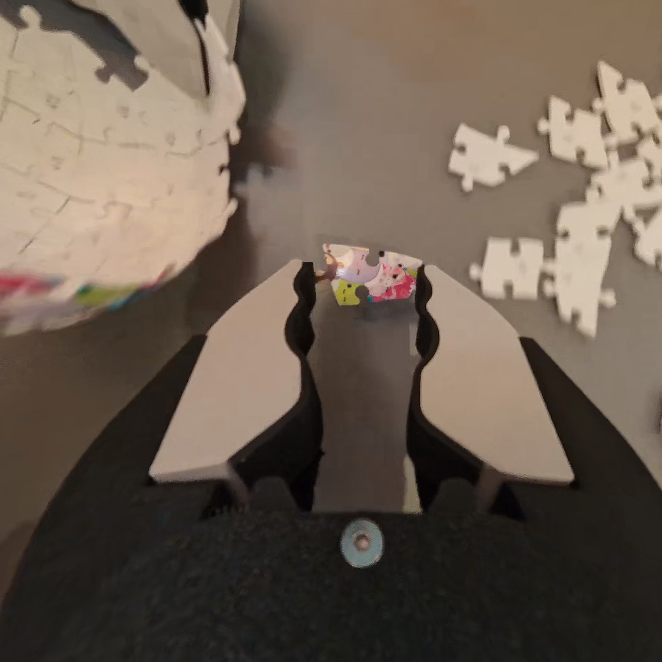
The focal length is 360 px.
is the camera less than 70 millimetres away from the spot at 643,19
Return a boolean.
false

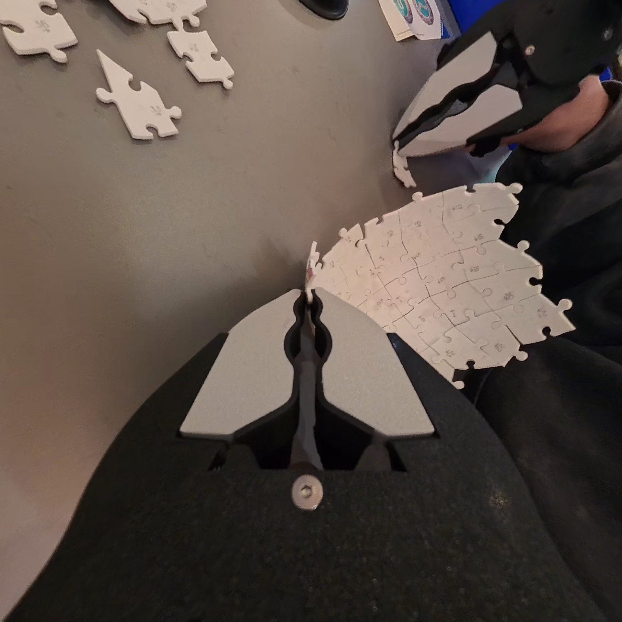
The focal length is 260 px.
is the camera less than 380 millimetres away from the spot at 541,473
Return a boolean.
true

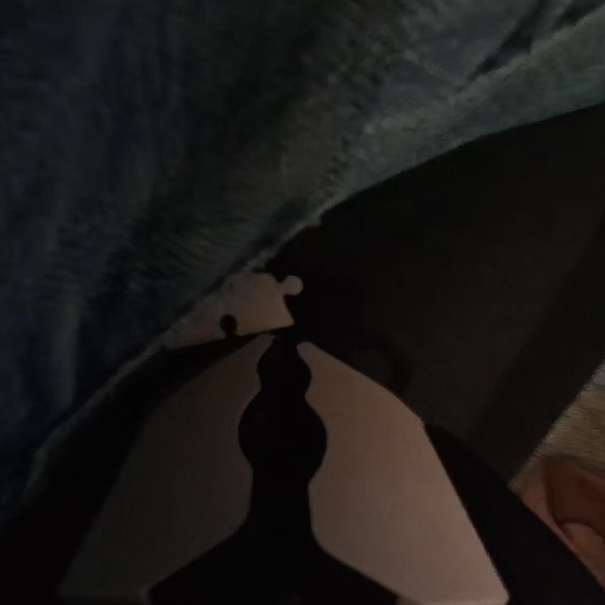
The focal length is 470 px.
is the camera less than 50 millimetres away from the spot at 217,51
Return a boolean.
true

